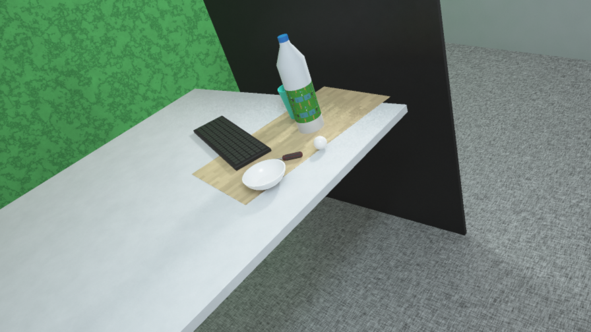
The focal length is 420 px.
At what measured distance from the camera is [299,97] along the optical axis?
1282 millimetres

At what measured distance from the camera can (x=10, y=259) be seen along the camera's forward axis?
1.26 metres

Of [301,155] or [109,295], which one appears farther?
[301,155]

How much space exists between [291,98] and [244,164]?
251 mm

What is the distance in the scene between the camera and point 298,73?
1.24 meters

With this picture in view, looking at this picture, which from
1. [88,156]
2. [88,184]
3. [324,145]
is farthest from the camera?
[88,156]

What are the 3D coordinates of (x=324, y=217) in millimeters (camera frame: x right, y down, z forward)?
(158, 275, 2255)

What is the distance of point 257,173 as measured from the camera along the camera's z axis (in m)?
1.21

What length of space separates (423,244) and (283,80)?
3.506 ft

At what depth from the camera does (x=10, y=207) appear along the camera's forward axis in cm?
158.3

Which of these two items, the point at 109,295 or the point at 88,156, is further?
the point at 88,156

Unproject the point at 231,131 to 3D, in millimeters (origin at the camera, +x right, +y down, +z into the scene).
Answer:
(-228, -124, 1503)

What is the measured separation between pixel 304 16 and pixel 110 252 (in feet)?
3.82

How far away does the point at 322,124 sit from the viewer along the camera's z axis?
1.36 meters

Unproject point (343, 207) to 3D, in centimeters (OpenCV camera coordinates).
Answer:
(26.0, 22.4, 227.7)

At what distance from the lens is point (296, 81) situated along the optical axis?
125.5cm

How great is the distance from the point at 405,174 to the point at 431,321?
2.050 feet

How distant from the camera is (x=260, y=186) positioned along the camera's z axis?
1.11 meters

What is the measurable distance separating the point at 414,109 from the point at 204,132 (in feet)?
2.67

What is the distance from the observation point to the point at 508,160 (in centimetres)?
218.7

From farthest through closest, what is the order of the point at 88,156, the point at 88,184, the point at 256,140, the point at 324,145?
1. the point at 88,156
2. the point at 88,184
3. the point at 256,140
4. the point at 324,145

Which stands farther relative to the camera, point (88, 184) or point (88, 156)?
point (88, 156)

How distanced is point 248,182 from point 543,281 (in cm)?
119.3
